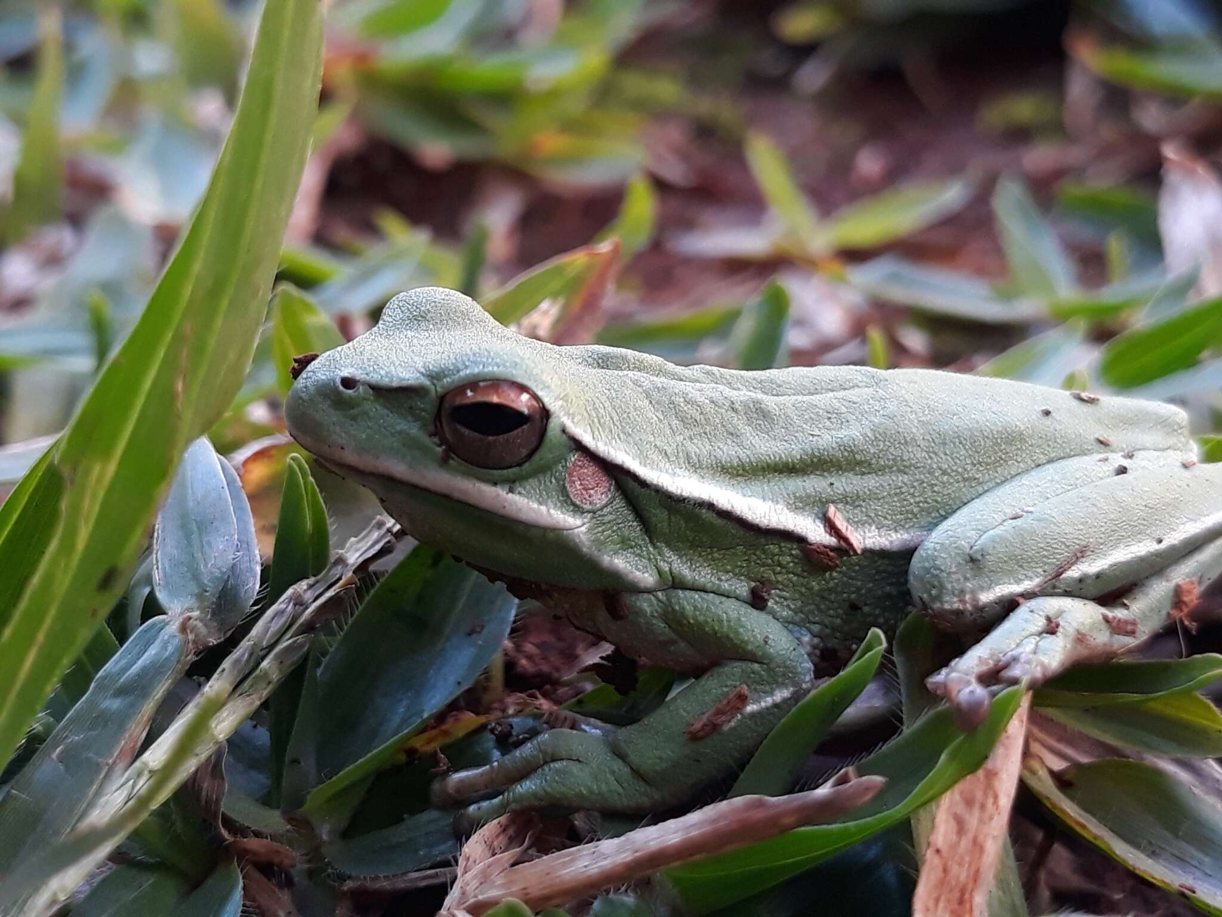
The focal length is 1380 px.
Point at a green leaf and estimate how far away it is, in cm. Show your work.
Location: (287, 571)
Edges: (275, 801), (304, 461)
Span in the image = √((304 − 275)² + (801 − 461)²) = 341 px
Physical span ≈ 2.2 cm
Distance from the camera = focal length × physical span / span in the image = 1380 × 2.2 / 341 = 8.9 cm
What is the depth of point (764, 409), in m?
0.092
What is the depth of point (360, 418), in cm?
8.3
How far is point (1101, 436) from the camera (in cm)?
9.6
